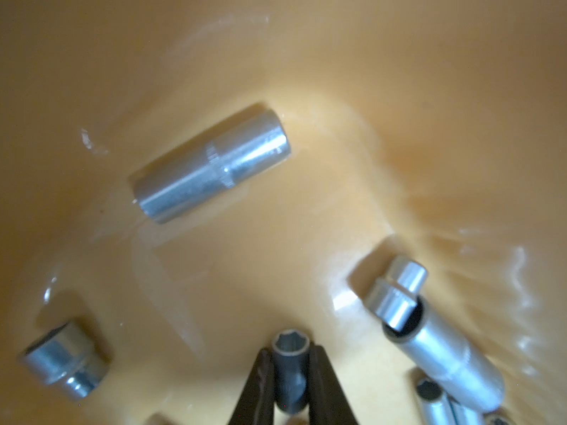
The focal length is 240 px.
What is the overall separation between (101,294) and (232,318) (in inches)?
1.90

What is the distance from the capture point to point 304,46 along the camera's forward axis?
73 millimetres

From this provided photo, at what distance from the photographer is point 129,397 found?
3.81 inches

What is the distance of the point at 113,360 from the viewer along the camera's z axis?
9.3cm

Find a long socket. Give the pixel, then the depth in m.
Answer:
(211,161), 0.074 m

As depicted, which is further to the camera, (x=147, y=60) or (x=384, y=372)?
(x=384, y=372)

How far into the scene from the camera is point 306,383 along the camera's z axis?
0.267 feet

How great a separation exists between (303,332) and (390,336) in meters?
0.034

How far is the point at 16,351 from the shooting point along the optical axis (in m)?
0.084

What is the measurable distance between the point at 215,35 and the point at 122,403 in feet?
0.430

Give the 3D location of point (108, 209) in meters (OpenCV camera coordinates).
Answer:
(-0.061, -0.001, 0.086)

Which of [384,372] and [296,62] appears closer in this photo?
[296,62]

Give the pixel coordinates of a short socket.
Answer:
(65, 363)

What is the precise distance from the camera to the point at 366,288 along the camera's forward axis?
9.5cm

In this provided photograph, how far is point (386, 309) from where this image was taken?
0.084 meters

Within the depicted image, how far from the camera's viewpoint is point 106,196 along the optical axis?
8.6 centimetres

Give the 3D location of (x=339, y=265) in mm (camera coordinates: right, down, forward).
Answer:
(22, 20, 93)

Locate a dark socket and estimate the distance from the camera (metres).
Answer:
[290, 370], 0.080 metres

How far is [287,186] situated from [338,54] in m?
0.042
